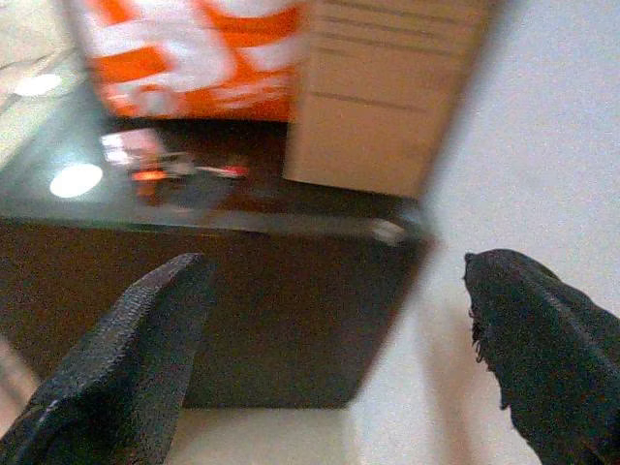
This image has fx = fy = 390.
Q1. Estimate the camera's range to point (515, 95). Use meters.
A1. 0.339 m.

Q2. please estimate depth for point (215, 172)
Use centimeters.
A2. 48.4 cm.

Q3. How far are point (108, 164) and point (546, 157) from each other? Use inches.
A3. 18.5 in.

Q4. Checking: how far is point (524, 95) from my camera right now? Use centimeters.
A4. 32.7 cm.

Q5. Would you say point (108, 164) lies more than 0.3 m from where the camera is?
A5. Yes.

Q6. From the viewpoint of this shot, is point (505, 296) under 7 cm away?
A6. No.

